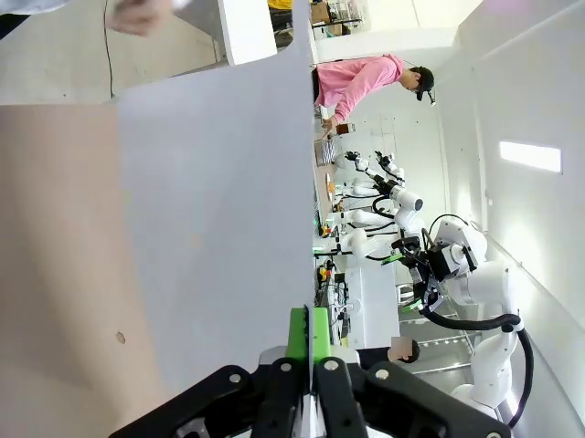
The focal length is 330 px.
### How far from the spot at [523, 105] is the spot at [361, 59], in m? Roughly is fine. Number only.
1.6

### Order the spot at [468, 399] and the spot at [81, 178] by distance to the camera: which is closest?
spot at [81, 178]

### Can you tell me whether the spot at [361, 59] or the spot at [448, 101] is closer to the camera?
spot at [361, 59]

### Can you see whether the spot at [543, 159] or the spot at [23, 216] is farther from the camera?
spot at [543, 159]

### Distance from the spot at [468, 399] to the spot at [543, 159], in m? Roughly is fine. Number only.
2.4

### If you measured straight from the spot at [448, 101] to the spot at [23, 216] with a ruler, what would you get, in m? Roughly is fine. Number only.
5.1

### Give me the range from the camera to the spot at [523, 105]. Report lengths in m. Roughly is fine. Number only.
2.3

